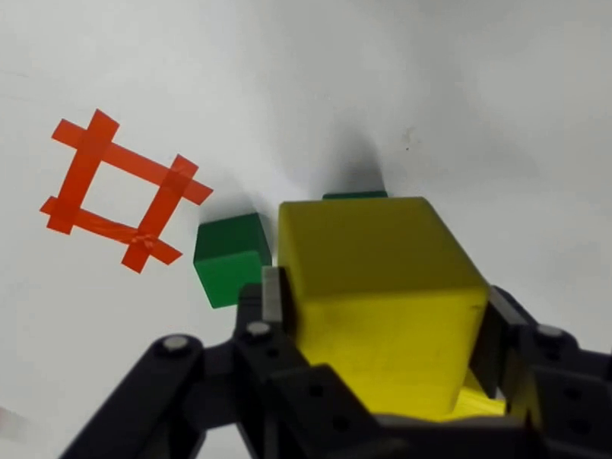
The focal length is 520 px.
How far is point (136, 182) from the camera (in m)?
0.394
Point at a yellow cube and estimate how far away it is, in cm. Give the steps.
Pixel: (382, 253)
Opposite edges: (294, 309), (485, 309)
Apparent span = 485 - 294 = 191 px
True span: about 5.1 cm
Distance = focal length * true span / apparent span = 520 * 5.1 / 191 = 13.9 cm
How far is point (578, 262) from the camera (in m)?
0.448
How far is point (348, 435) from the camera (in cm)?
8.4
